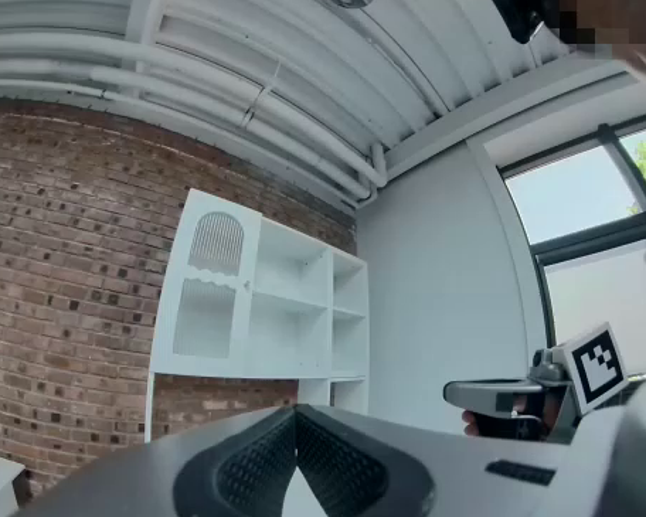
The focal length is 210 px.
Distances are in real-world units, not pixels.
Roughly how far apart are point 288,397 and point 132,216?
1.22 meters

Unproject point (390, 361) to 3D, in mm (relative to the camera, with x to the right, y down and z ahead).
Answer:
(452, 650, 1271)

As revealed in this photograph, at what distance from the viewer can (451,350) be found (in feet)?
3.43

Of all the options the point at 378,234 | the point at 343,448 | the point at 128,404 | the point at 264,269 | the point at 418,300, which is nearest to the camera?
the point at 343,448

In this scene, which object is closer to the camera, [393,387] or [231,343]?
[231,343]

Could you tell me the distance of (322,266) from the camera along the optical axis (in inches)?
43.17

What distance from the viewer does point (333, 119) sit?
4.892 feet

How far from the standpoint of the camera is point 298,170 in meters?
1.43

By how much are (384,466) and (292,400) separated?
3.934ft

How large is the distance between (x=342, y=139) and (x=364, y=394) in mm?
1763

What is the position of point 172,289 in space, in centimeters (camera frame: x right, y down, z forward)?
(-45.5, 8.3, 54.6)

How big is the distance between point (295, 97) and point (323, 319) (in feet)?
4.72

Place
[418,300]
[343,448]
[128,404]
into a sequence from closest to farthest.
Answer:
[343,448] → [128,404] → [418,300]

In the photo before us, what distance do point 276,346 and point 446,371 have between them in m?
0.94

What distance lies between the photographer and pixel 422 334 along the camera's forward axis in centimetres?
119.5

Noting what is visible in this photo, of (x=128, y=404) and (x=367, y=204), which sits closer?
(x=128, y=404)

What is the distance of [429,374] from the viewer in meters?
1.07

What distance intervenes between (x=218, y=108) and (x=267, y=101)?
25.5 centimetres

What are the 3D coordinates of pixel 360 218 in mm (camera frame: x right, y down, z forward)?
(328, -347, 1895)

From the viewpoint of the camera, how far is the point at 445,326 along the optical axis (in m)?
1.12

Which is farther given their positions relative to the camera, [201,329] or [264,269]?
[264,269]

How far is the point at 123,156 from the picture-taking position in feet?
2.62

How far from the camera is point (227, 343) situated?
638 mm
